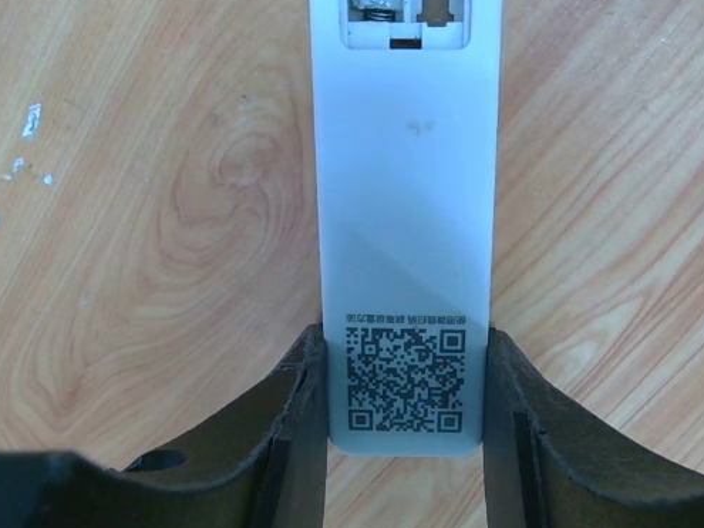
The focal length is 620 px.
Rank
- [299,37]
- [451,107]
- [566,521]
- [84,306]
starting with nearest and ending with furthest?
1. [566,521]
2. [451,107]
3. [299,37]
4. [84,306]

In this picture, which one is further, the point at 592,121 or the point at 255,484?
the point at 592,121

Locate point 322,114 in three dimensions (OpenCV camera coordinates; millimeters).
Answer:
(-5, -28, 117)

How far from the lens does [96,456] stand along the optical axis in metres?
0.17

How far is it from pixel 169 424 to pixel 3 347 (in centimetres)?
4.7

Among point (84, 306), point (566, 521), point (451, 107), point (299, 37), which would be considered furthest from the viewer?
point (84, 306)

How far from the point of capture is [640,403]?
0.15 metres

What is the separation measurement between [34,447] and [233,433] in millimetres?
117

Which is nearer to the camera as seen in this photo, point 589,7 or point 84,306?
point 589,7

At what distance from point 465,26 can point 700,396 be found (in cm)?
10.7

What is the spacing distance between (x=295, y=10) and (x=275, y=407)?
0.279 ft

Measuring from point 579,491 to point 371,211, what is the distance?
0.242 ft

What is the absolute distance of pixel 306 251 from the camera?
14.9cm

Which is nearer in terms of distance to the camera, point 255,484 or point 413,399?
point 255,484

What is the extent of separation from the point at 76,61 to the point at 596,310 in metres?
0.13

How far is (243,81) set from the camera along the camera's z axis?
14.0cm

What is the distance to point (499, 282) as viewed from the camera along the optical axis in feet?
0.47

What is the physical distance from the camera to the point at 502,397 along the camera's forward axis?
104 mm

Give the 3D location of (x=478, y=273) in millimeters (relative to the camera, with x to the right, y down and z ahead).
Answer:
(26, 2, 122)

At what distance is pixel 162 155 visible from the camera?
0.483 feet

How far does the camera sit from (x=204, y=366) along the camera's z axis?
16.2cm

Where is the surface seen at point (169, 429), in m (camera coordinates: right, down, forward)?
(-0.048, 0.044, 0.169)

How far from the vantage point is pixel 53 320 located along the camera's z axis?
164mm
